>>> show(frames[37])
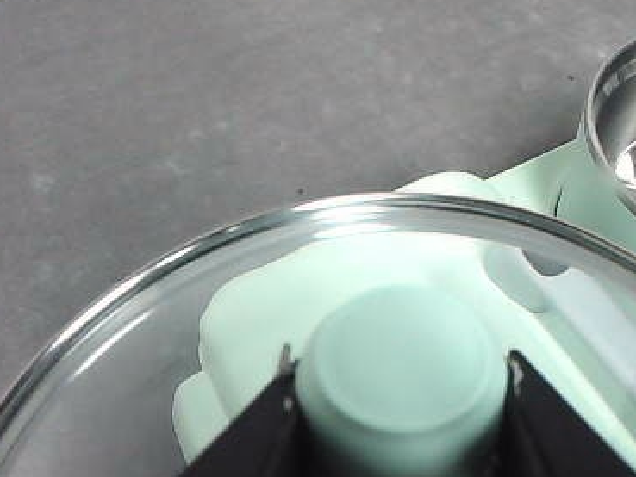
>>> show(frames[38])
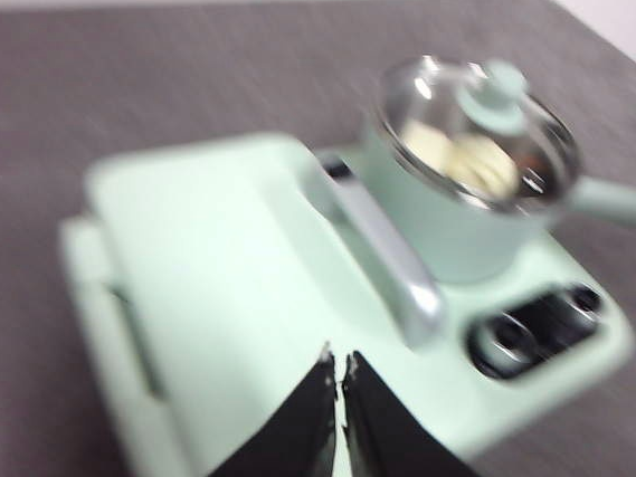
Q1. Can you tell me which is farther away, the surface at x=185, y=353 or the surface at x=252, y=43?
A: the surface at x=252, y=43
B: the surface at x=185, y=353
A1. A: the surface at x=252, y=43

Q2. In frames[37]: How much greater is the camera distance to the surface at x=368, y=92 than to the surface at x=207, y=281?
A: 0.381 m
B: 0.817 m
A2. A: 0.381 m

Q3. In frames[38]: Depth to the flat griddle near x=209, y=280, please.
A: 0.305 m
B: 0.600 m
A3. A: 0.305 m

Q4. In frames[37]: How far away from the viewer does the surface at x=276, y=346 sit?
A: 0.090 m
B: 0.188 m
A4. B: 0.188 m

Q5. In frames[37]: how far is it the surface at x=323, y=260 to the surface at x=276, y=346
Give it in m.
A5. 0.023 m

